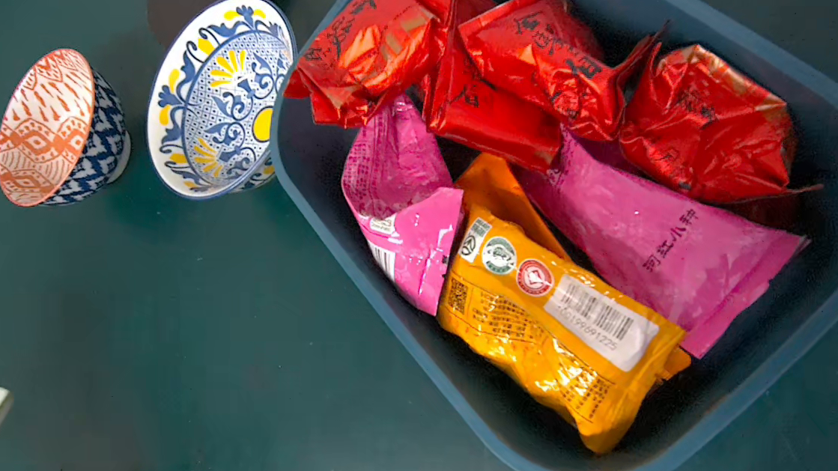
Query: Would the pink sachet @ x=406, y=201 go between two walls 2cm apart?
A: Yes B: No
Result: B
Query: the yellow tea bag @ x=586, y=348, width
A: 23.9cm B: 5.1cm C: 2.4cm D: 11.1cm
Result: B
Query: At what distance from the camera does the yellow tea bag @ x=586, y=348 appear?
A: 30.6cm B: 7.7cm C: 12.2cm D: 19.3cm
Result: D
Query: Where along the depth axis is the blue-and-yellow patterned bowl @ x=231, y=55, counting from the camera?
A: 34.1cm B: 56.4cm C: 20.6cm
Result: A
